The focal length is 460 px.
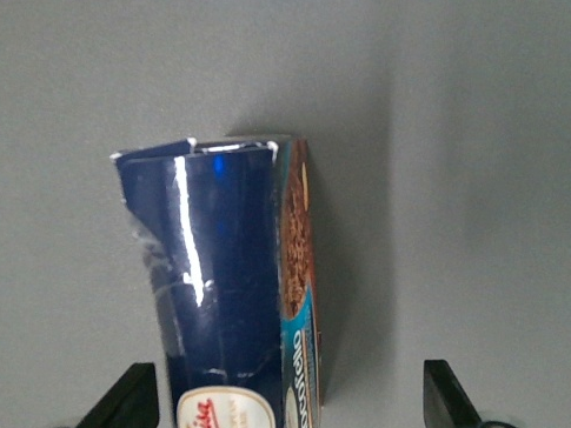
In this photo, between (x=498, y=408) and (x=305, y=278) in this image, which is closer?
(x=305, y=278)

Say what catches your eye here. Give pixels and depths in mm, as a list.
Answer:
- cookie box (239, 316): 122 mm

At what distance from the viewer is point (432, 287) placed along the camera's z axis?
0.222 metres

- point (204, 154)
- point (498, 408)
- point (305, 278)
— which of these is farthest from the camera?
point (498, 408)

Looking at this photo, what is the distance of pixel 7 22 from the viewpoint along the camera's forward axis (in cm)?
21.5

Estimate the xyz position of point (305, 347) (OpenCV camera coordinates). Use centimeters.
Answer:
(0.8, 5.0, 17.0)

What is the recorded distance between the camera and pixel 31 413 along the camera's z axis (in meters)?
0.270

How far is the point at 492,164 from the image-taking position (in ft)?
0.665

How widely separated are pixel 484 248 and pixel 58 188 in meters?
0.212

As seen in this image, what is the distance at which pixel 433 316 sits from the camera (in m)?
0.225

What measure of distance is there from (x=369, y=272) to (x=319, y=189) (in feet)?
0.158

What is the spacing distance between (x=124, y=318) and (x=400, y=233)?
15.1 cm

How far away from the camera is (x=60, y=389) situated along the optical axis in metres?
0.264

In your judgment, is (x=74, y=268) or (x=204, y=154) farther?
(x=74, y=268)

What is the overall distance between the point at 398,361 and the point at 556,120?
139mm

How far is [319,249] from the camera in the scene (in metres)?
0.223

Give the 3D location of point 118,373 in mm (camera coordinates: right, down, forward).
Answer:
(-91, 87, 256)

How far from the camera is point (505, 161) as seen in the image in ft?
0.661
